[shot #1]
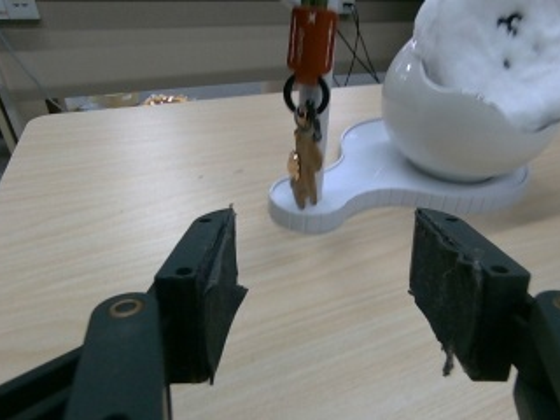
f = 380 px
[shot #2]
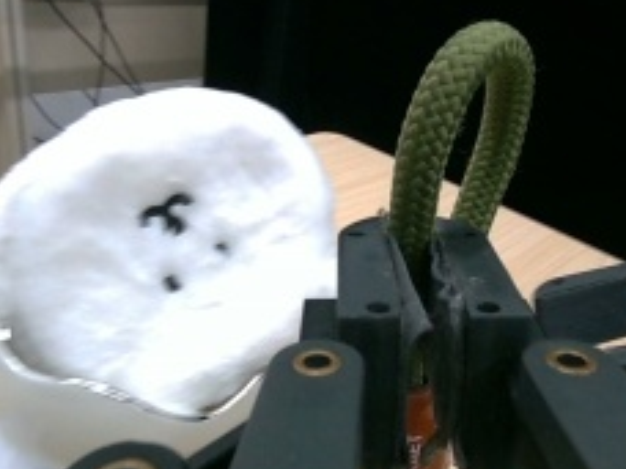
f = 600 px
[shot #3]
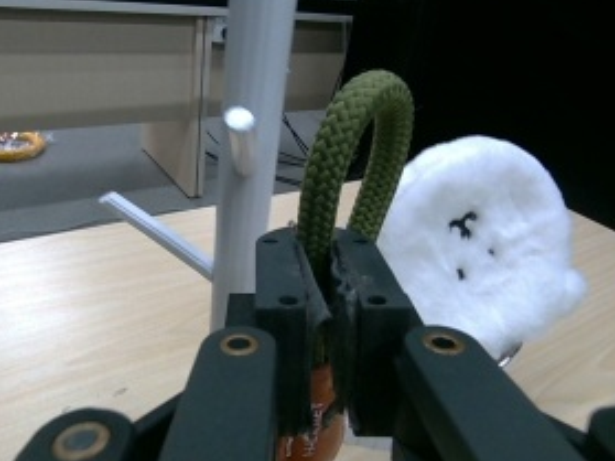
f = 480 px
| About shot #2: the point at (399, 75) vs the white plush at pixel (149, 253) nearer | white plush at pixel (149, 253) |
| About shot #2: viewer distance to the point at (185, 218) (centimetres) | 25.8 |
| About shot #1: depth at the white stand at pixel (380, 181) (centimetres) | 29.8 |
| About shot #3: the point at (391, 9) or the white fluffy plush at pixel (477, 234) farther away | point at (391, 9) |
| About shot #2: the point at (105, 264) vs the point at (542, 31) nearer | point at (105, 264) |
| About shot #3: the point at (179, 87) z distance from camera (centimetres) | 165.7 |
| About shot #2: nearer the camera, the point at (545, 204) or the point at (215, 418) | point at (215, 418) |
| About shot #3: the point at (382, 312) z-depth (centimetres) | 8.0 |
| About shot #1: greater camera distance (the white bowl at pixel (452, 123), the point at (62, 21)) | point at (62, 21) |
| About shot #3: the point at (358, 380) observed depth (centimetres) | 8.3 |
